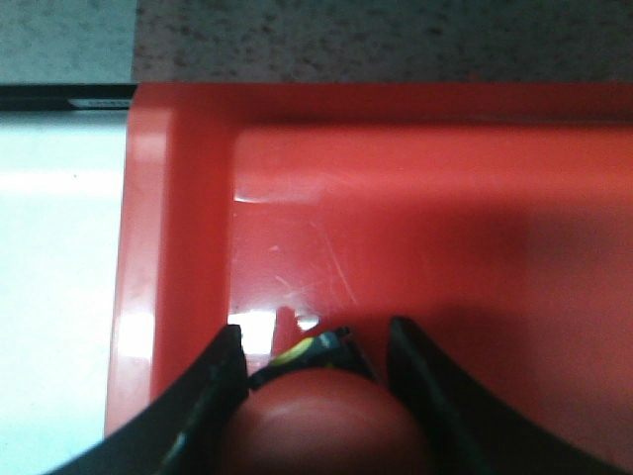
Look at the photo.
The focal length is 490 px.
<question>In terms of distance to the camera, which is greater: point (423, 445) or point (607, 420)?
[A] point (423, 445)
[B] point (607, 420)</question>
<answer>B</answer>
<question>How far does point (596, 394) lie from the point of view of this shot?
[A] 42.6 centimeters
[B] 25.6 centimeters
[C] 15.4 centimeters
[D] 9.2 centimeters</question>
<answer>C</answer>
<question>Need the farther of point (449, 293) and point (205, 379) from the camera.
[A] point (449, 293)
[B] point (205, 379)</question>
<answer>A</answer>
<question>What is the Euclidean distance between point (205, 379) and point (423, 445)?
[A] 2.5 centimeters
[B] 3.8 centimeters</question>
<answer>B</answer>
<question>I'd like the distance from the camera to point (185, 299).
[A] 23.4 centimeters
[B] 14.1 centimeters</question>
<answer>B</answer>
<question>Please report the distance between the lens and point (220, 151).
[A] 47.1 centimeters
[B] 15.7 centimeters
[C] 9.1 centimeters
[D] 27.2 centimeters</question>
<answer>B</answer>
